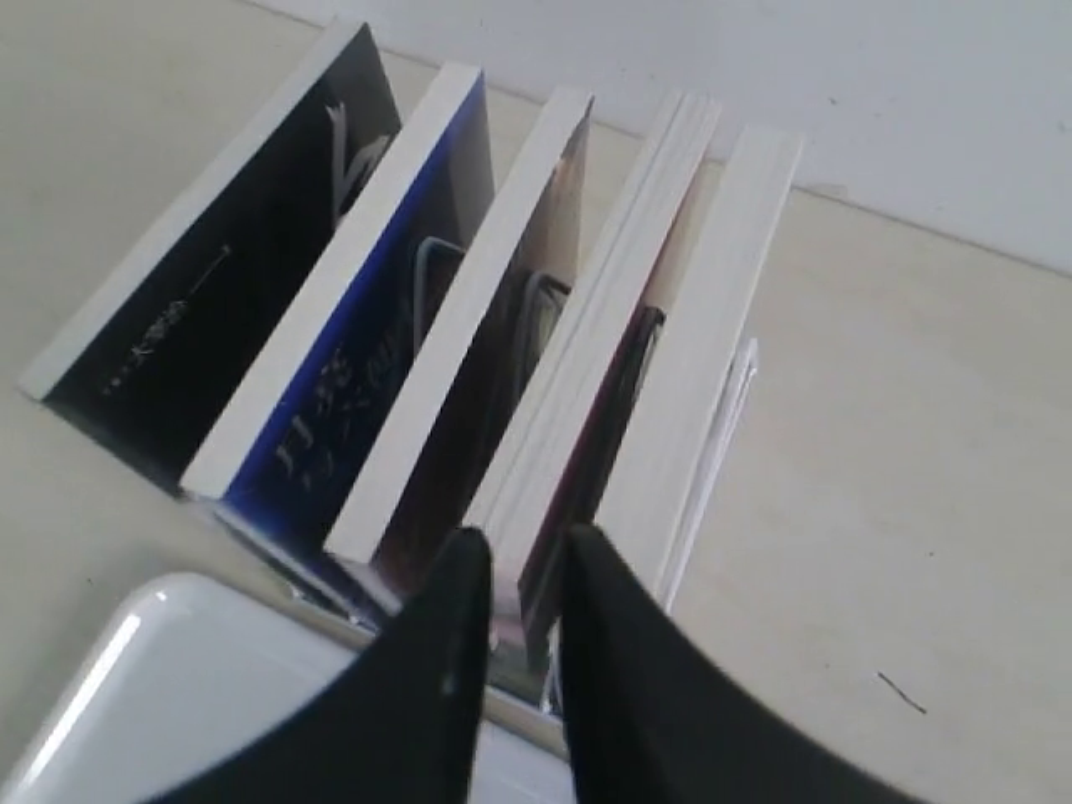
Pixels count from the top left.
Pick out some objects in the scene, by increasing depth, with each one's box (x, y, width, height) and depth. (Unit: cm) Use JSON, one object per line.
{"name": "white book", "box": [595, 127, 207, 478], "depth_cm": 17.5}
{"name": "white book", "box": [466, 94, 253, 561], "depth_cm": 17.7}
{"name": "white book", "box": [181, 64, 313, 529], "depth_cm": 20.4}
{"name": "white book", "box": [325, 89, 268, 519], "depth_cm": 21.9}
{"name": "white book", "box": [20, 23, 380, 468], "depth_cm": 23.2}

